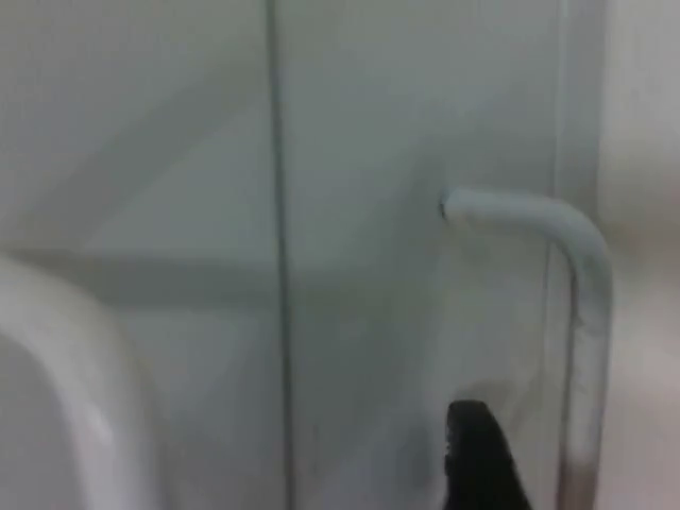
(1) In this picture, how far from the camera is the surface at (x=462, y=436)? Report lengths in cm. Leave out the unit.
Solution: 10.1
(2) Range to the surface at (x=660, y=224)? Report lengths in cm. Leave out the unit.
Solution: 14.3
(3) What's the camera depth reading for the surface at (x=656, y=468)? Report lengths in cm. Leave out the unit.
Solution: 15.0
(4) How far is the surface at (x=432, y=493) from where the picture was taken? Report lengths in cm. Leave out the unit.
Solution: 13.3
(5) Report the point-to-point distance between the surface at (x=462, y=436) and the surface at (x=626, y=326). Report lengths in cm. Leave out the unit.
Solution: 6.9
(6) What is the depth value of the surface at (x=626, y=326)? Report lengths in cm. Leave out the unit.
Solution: 15.1
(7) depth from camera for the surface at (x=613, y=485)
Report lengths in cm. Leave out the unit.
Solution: 15.5
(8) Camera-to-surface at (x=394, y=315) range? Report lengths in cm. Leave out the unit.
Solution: 12.2
